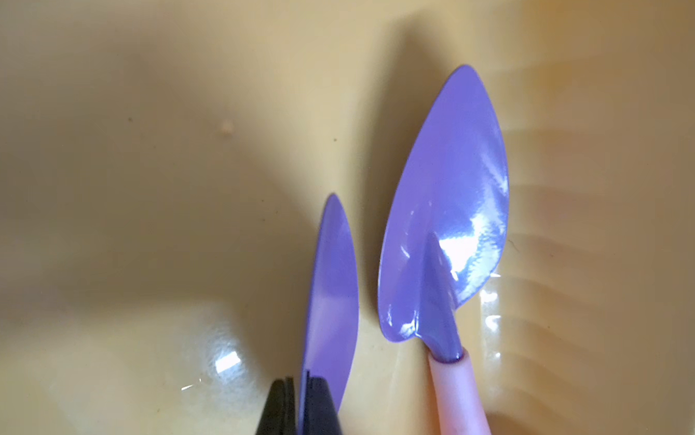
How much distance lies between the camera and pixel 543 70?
0.447 ft

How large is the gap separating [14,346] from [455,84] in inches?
5.79

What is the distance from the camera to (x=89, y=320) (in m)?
0.086

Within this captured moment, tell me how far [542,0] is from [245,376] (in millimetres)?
157

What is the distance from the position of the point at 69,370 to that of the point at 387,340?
0.110 meters

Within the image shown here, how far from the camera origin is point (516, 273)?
0.581ft

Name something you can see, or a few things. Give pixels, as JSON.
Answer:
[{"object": "purple shovel", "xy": [332, 290]}]

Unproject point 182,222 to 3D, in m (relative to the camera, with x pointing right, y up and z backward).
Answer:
(-0.047, -0.001, -0.093)

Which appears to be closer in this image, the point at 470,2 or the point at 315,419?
the point at 315,419

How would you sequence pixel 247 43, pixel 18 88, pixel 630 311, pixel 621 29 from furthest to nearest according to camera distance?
pixel 630 311 > pixel 621 29 > pixel 247 43 > pixel 18 88

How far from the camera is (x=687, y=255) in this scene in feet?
0.426

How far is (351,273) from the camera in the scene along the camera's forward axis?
129 mm

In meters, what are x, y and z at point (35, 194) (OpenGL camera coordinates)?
(-0.074, 0.005, -0.072)

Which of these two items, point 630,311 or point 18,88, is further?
point 630,311

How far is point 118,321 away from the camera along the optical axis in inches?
3.56

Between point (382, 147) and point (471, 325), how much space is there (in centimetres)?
10.5

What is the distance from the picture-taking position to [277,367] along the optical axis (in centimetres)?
12.4

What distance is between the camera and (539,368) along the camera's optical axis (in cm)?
19.2
